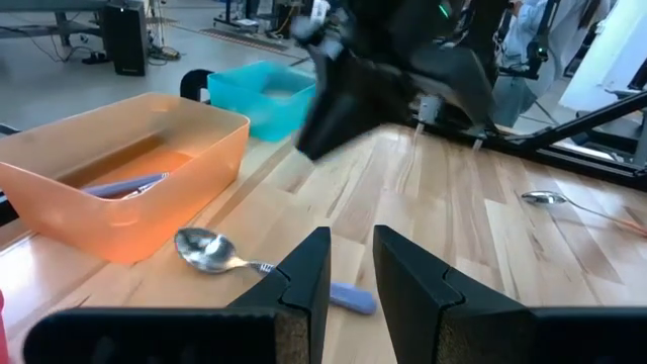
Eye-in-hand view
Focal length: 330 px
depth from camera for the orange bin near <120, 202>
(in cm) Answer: 20.9 centimeters
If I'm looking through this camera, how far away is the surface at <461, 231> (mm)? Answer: 365 millimeters
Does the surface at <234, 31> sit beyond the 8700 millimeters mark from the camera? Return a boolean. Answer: false
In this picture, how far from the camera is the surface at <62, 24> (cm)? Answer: 324.1 centimeters
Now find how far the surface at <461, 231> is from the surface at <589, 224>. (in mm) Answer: 209 millimeters
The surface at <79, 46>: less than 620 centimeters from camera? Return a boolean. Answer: true
